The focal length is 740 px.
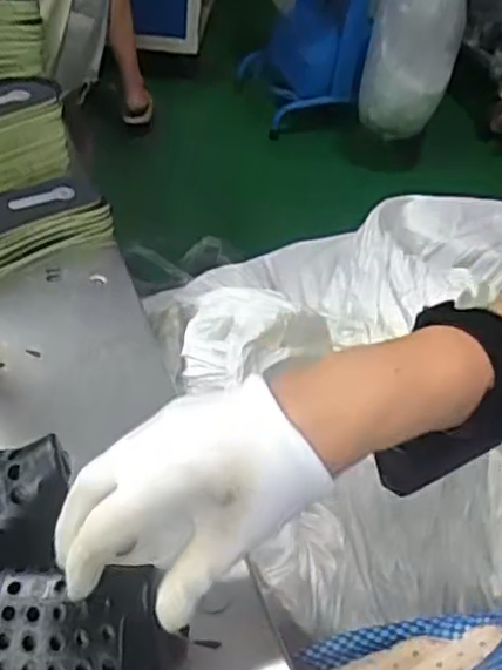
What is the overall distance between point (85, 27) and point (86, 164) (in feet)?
2.32

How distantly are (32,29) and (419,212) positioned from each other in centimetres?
49.8

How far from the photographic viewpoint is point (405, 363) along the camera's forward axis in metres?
0.34

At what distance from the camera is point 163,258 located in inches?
53.09

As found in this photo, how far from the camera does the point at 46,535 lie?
0.37m

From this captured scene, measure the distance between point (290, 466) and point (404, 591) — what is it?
1.208 feet

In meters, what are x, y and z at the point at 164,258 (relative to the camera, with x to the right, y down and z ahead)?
(-0.159, -0.134, 1.349)

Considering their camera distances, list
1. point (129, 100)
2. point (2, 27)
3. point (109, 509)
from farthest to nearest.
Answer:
point (129, 100) > point (2, 27) > point (109, 509)

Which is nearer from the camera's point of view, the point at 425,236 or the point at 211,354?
the point at 211,354

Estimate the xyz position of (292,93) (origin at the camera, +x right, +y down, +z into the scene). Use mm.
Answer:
(120, -755, 2493)

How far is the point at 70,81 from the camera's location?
1.37m

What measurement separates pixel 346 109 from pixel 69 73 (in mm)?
1166

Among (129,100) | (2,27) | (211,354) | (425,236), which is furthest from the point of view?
(129,100)

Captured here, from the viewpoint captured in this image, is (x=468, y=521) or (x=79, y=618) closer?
(x=79, y=618)

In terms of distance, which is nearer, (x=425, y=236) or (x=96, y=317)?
(x=96, y=317)

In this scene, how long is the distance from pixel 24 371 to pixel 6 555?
0.669 feet

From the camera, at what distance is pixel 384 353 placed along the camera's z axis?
34.7 centimetres

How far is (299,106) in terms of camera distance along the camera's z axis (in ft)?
7.50

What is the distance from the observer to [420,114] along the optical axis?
6.897ft

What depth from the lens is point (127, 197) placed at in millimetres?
2104

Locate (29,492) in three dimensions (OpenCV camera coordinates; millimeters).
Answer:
(-117, 83, 372)

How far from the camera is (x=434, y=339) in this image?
1.152 ft

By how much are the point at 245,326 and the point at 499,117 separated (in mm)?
2001
